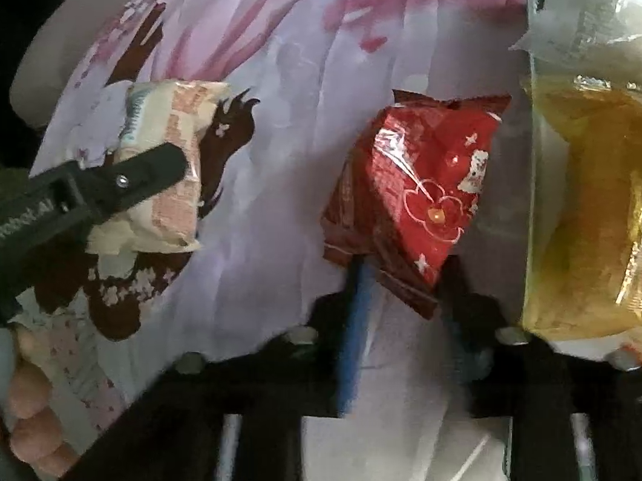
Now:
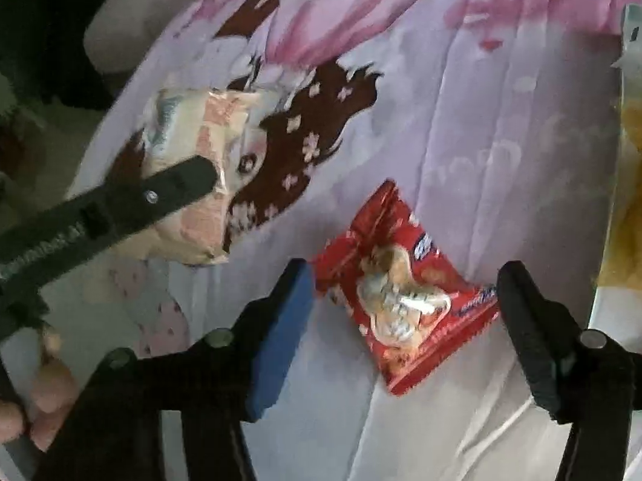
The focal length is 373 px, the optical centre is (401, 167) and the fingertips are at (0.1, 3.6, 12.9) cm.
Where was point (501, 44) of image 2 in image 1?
[386, 40]
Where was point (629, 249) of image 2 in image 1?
[561, 284]
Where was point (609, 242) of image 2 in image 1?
[531, 272]
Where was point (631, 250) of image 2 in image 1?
[564, 285]
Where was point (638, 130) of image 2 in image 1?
[561, 119]
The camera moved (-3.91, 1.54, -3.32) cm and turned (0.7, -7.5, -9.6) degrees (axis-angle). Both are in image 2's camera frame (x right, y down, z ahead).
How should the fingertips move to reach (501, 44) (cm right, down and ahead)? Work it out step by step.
In image 1: (386, 40)
Lens distortion: too large to triangulate
Estimated depth: about 24.3 cm
Right of the camera: about 7.0 cm
Down from the camera: about -8.6 cm
Offset = (right, down, depth) - fingertips = (7.0, -8.6, 24.3) - (0.1, 3.6, 12.9) = (6.9, -12.2, 11.4) cm
Between the fingers? no
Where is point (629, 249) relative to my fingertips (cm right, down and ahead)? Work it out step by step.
In image 1: (561, 284)
Lens distortion: noticeable, but triangulation still works here
With the camera's turn undone = (561, 284) rotated by (-0.7, 7.5, 9.6) degrees = (599, 328)
Disparity in y = 328 - 249 = 79 px
Pixels from centre = 328 - 167 = 161 px
Depth = (focal length * move down - pixels from centre * move ahead) / disparity = (373 * 1.54 - 161 * (-3.32)) / 79 = (574.42 - (-534.52)) / 79 = 1108.94 / 79 = 14.0 cm
Right of the camera: about 10.1 cm
Down from the camera: about 3.6 cm
Offset = (right, down, depth) - fingertips = (10.1, 3.6, 14.0) - (0.1, 3.6, 12.9) = (10.0, 0.0, 1.1) cm
Between the fingers? no
